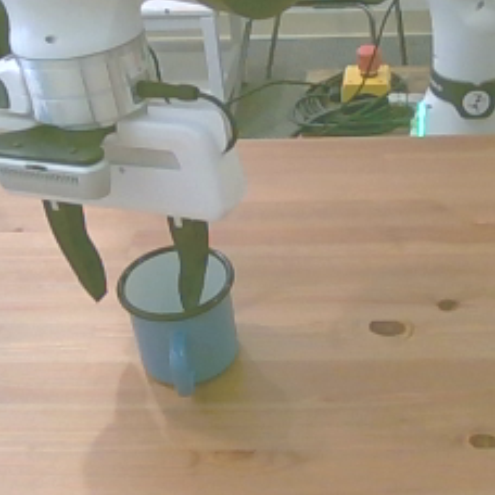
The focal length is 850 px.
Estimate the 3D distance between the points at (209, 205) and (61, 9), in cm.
15.7
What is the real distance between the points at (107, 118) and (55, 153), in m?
0.074
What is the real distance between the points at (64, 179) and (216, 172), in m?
0.128
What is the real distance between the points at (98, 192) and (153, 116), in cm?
8.5
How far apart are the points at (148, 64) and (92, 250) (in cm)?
18.2
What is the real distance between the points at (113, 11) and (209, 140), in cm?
10.1
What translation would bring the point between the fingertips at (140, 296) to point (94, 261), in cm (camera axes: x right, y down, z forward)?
-3.8, -2.8, 0.3
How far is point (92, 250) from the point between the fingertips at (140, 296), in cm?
5.3
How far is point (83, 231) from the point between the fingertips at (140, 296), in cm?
6.8
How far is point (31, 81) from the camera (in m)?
0.550
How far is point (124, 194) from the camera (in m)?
0.607
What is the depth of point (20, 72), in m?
0.554
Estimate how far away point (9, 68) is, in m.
0.566
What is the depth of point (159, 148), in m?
0.578
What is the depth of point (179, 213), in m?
0.608
